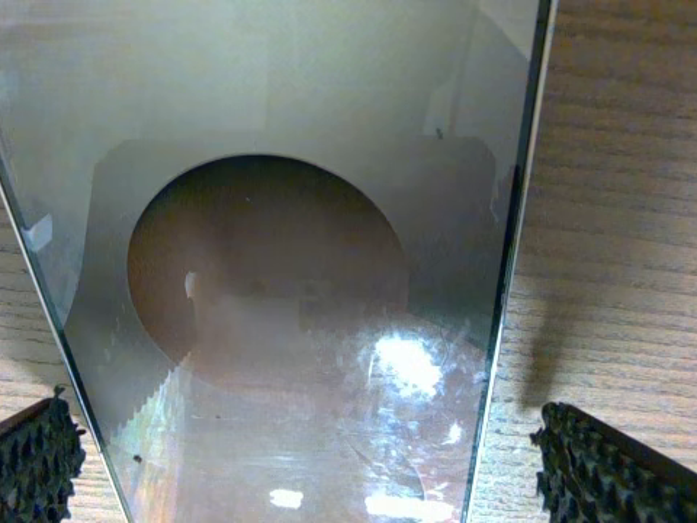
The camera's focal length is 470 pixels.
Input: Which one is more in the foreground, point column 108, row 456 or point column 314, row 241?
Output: Point column 314, row 241
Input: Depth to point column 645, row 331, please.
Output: 9.6 cm
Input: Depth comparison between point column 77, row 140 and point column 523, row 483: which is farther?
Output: Point column 523, row 483
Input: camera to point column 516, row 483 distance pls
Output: 11.5 cm
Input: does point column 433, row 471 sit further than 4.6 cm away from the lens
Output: Yes
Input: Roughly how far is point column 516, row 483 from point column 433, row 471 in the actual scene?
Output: 2.4 cm
